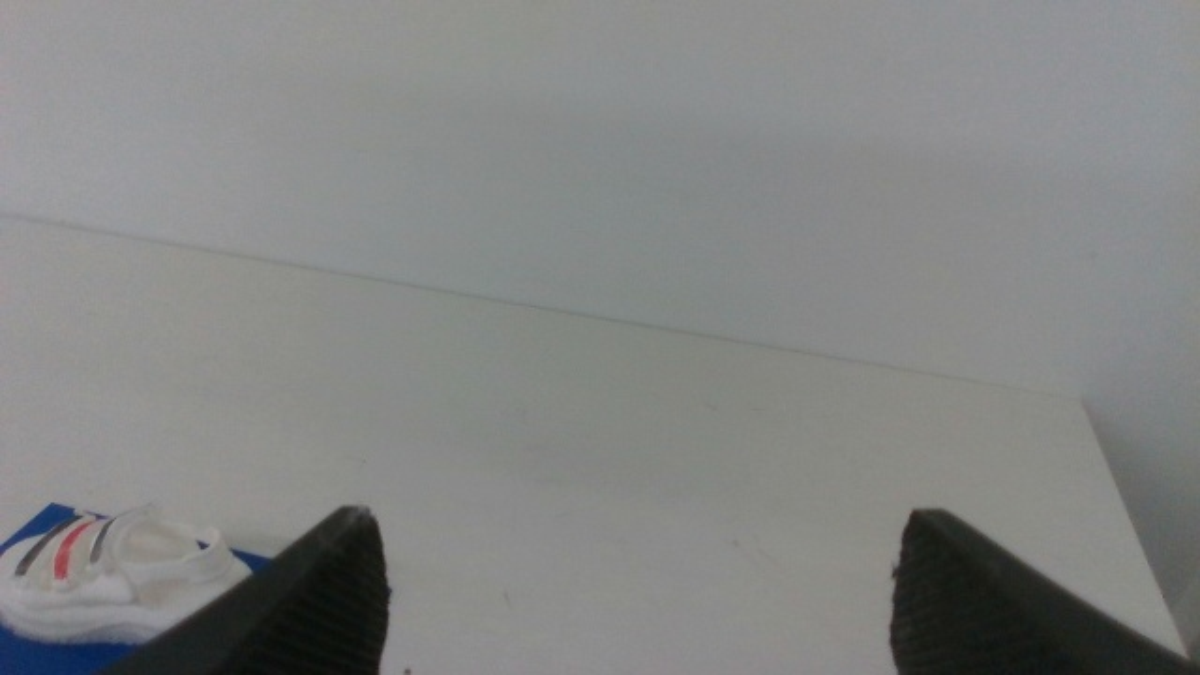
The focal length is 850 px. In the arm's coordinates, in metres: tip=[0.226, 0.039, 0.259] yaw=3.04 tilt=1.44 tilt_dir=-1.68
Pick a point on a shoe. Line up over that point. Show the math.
Shoe: at (104, 570)
Spot straight below the gripper: below the image
Error right in the image ≈ -0.213 m
Error up in the image ≈ 0.190 m
Image right, in the arm's axes = (cos(yaw), sin(yaw)) = (cos(3.04), sin(3.04)) = (-0.995, 0.101)
Image up, in the arm's axes = (-sin(yaw), cos(yaw)) = (-0.101, -0.995)
Move = error right · image right + error up · image up = -0.213 · (-0.995, 0.101) + 0.190 · (-0.101, -0.995) = (0.193, -0.211) m
Target = tip + move = (0.226, 0.039) + (0.193, -0.211) = (0.419, -0.172) m
Distance to move = √(0.193² + (-0.211)²) = 0.286 m
Already lined up (within 0.02 m)? 0.286 ≥ 0.02, so no
